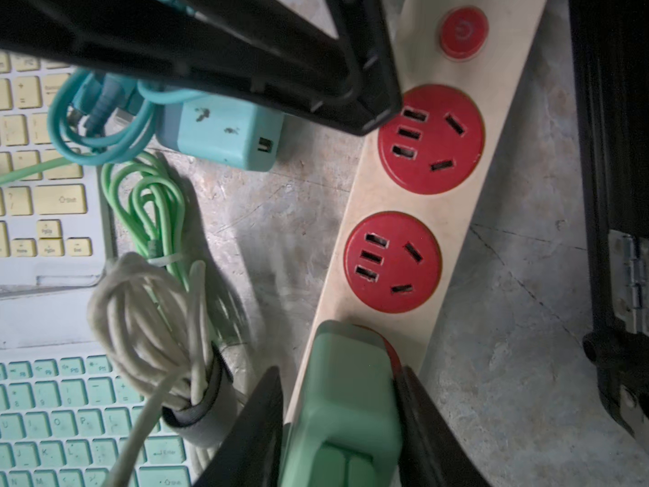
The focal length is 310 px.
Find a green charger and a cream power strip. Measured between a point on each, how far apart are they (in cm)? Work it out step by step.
Green charger: pixel (346, 395), depth ≈ 7.7 cm
Cream power strip: pixel (478, 2), depth ≈ 10.8 cm
Gap across the image ≈ 12.1 cm
Depth gap = 10.8 − 7.7 = 3.1 cm
Straight-line distance = √(gap across the image² + depth gap²) = √(12.1² + 3.1²) = 12.5 cm
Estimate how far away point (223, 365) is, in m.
0.129
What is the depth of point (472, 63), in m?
0.110
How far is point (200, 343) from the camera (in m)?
0.121
